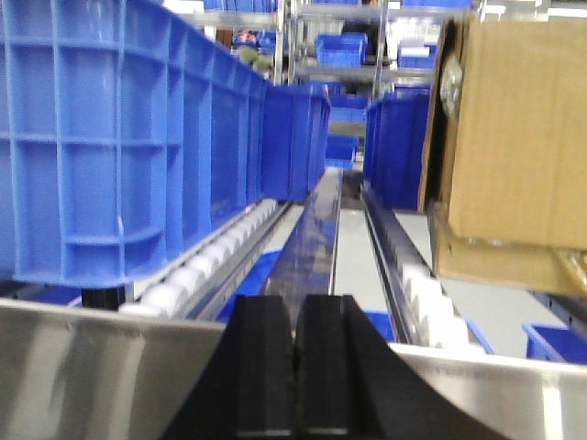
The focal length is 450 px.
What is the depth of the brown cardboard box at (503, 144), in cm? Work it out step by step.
Actual span ~ 18.9 cm
Edges: (503, 18), (503, 284)
Apparent span = 284 - 18 = 266 px
Depth = focal length * actual span / apparent span = 450 * 18.9 / 266 = 32.0 cm
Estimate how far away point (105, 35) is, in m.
0.24
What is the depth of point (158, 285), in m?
0.33
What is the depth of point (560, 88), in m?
0.30
